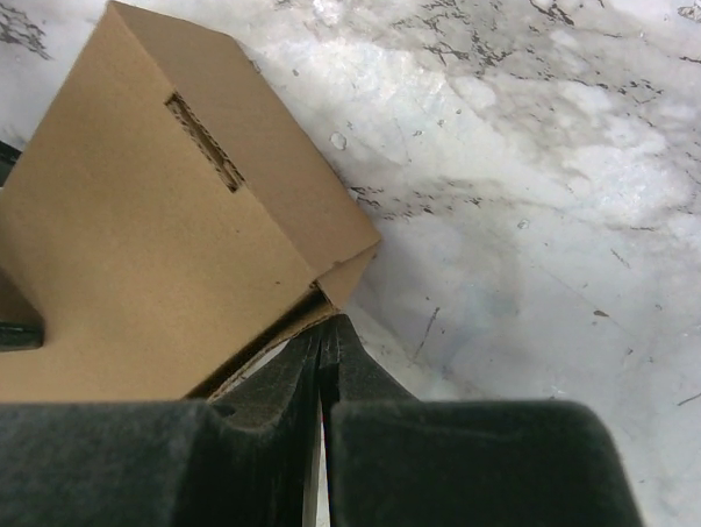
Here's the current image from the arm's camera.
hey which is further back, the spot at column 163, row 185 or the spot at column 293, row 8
The spot at column 293, row 8.
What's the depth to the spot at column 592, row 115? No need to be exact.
Its depth is about 5 inches.
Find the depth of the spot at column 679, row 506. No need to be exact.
I'd estimate 6 inches.
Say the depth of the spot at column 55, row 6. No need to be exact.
7 inches, roughly.
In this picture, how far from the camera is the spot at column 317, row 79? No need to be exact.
Estimated at 6 inches.
